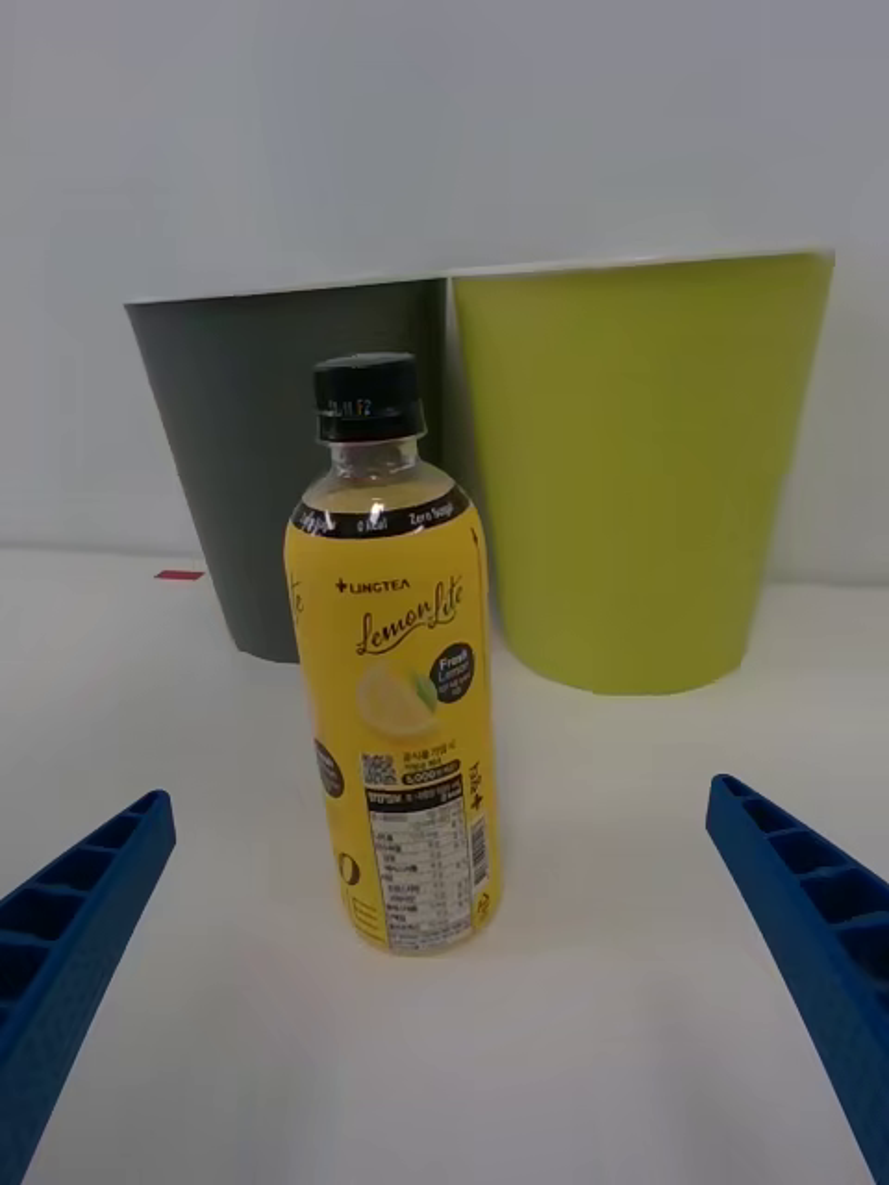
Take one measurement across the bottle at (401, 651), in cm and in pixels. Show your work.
Actual size ≈ 5.8 cm
Edge pixels: (302, 667), (487, 639)
Apparent size = √((487 - 302)² + (667 - 639)²) = 187 px
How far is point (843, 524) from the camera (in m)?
0.518
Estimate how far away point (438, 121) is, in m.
0.476
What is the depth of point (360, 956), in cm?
26.8
